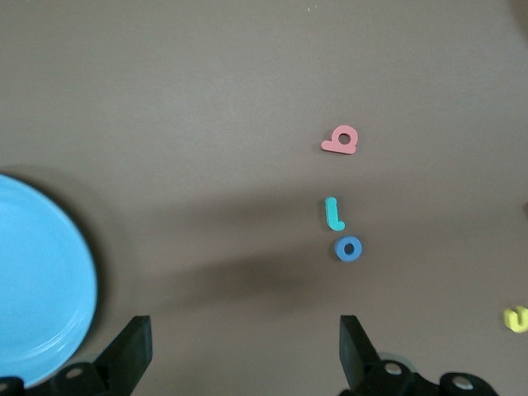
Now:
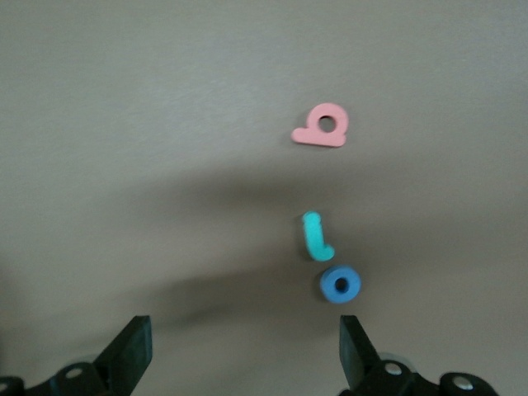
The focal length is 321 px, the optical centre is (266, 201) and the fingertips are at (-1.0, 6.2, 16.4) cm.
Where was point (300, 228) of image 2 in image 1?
[322, 207]
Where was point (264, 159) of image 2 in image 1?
[301, 160]
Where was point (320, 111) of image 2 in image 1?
[340, 130]
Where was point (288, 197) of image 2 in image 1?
[315, 186]
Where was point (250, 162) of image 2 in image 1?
[291, 162]
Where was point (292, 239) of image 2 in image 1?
[316, 216]
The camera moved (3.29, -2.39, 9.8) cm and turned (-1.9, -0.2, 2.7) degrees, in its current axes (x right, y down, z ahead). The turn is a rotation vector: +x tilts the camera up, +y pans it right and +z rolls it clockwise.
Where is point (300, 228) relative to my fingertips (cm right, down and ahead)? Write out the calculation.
Match in image 1: (322, 207)
Lens distortion: small
Corrected for the turn = (322, 207) rotated by (1.9, 0.2, -2.7) degrees = (323, 194)
Disparity in y = 194 - 228 = -34 px
Pixels from centre = 194 - 201 = -7 px
Depth = (focal length * move down - pixels from centre * move ahead) / disparity = (321 * (-2.39) - (-7) * 9.8) / (-34) = (-767.19 - (-68.6)) / (-34) = -698.59 / (-34) = 20.5 cm
Right of the camera = (x - centre x) * depth / focal length = (300 - 266) * 20.5 / 321 = 2.2 cm
Down from the camera = (y - centre y) * depth / focal length = (228 - 201) * 20.5 / 321 = 1.7 cm
From the fingertips = (right, down, depth) - fingertips = (2.2, 1.7, 20.5) - (-1.0, 6.2, 16.4) = (3.2, -4.5, 4.1) cm
Between the fingers? no
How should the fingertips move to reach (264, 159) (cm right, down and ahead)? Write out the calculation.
Match in image 1: (301, 160)
Lens distortion: small
Corrected for the turn = (301, 160) rotated by (1.9, 0.2, -2.7) degrees = (300, 147)
Disparity in x = 300 - 264 = 36 px
Pixels from centre = 300 - 266 = 34 px
Depth = (focal length * move right - pixels from centre * move ahead) / disparity = (321 * 3.29 - 34 * 9.8) / 36 = (1056.09 - 333.2) / 36 = 722.89 / 36 = 20.1 cm
Right of the camera = (x - centre x) * depth / focal length = (264 - 266) * 20.1 / 321 = -0.1 cm
Down from the camera = (y - centre y) * depth / focal length = (159 - 201) * 20.1 / 321 = -2.6 cm
From the fingertips = (right, down, depth) - fingertips = (-0.1, -2.6, 20.1) - (-1.0, 6.2, 16.4) = (0.9, -8.8, 3.7) cm
Between the fingers? no
